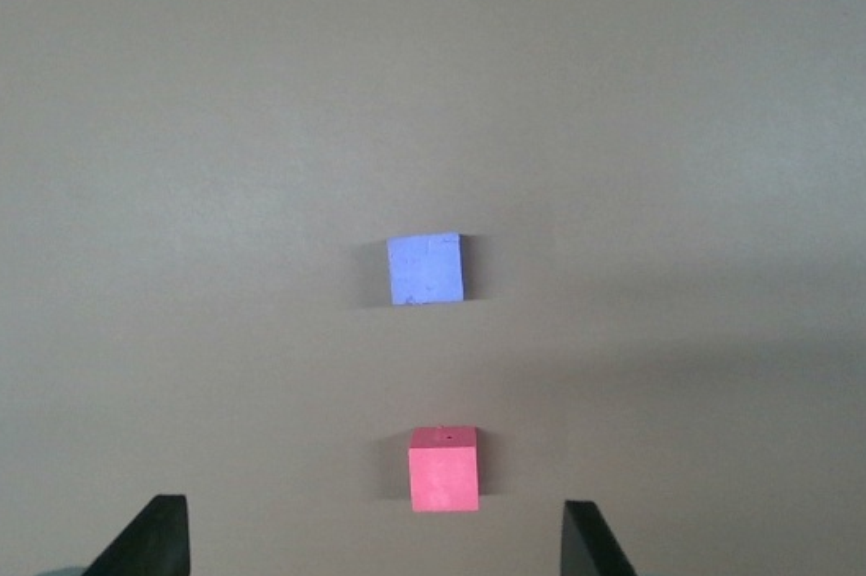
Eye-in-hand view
required jaw opening for the block seen at 441,454: 6.0 cm.
